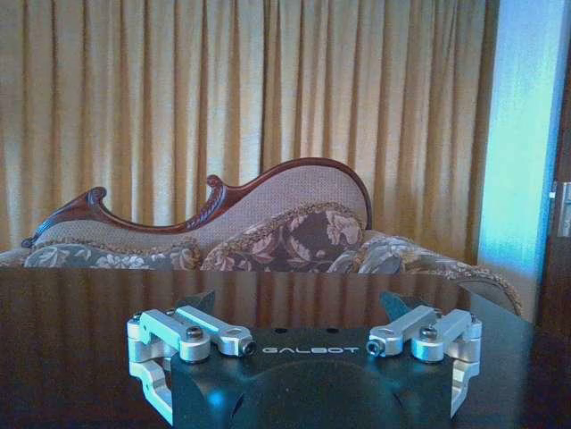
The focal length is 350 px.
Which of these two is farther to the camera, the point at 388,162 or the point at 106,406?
the point at 388,162

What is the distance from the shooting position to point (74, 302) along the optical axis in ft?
1.401

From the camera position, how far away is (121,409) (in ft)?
0.800

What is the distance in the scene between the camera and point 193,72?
7.146 feet

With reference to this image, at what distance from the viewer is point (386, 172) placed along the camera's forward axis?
239.4cm

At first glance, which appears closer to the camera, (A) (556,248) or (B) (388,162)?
(A) (556,248)

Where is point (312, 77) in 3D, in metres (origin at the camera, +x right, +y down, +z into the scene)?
(0.205, -0.910, 2.288)

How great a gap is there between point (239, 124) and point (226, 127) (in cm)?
8.7

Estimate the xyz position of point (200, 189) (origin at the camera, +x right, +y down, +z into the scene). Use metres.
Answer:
(-0.526, -0.169, 2.266)

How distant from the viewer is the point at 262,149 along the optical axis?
7.373ft

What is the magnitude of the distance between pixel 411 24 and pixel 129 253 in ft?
7.367

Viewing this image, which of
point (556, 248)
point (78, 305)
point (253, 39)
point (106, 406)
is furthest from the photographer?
point (253, 39)

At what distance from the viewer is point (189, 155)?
2.229 m

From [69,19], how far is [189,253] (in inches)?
66.51

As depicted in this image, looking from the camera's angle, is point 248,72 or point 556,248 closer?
point 556,248

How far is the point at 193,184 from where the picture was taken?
2252mm

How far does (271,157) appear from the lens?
2.299 metres

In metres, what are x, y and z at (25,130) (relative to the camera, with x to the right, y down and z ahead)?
(-1.575, -0.523, 2.128)

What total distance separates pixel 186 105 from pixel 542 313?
220.2cm

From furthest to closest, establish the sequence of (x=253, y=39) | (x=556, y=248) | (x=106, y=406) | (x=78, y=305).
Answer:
(x=253, y=39) > (x=556, y=248) > (x=78, y=305) > (x=106, y=406)

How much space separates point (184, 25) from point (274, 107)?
74.1cm

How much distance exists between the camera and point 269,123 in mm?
2270

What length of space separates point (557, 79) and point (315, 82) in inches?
50.48
